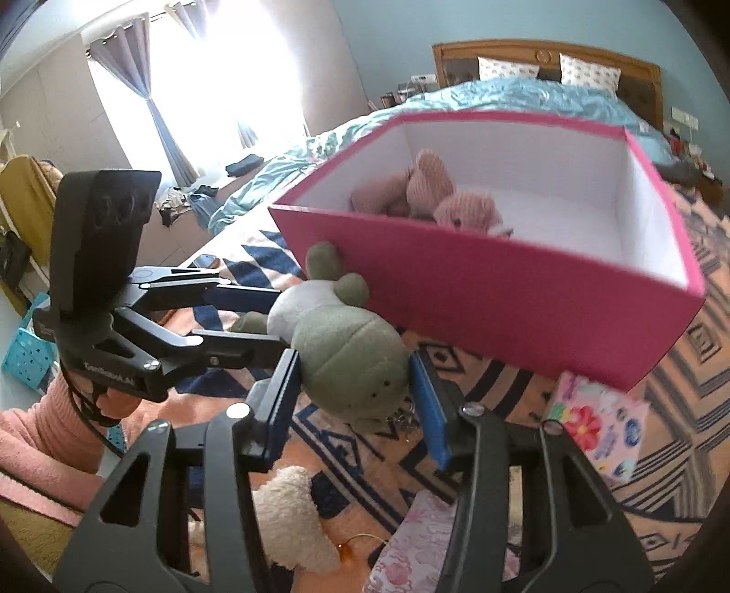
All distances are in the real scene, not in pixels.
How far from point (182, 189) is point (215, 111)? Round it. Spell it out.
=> Seventy-two centimetres
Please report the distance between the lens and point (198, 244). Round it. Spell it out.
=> One hundred eighty-six centimetres
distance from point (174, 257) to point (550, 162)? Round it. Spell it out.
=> Two hundred eighteen centimetres
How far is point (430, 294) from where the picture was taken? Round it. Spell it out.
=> Seventeen centimetres
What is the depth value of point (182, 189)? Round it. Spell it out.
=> One hundred eighty-three centimetres
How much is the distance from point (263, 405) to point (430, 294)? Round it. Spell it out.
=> Twelve centimetres
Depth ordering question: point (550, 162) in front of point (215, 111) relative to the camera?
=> Yep
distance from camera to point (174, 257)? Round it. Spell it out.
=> One hundred seventy-seven centimetres
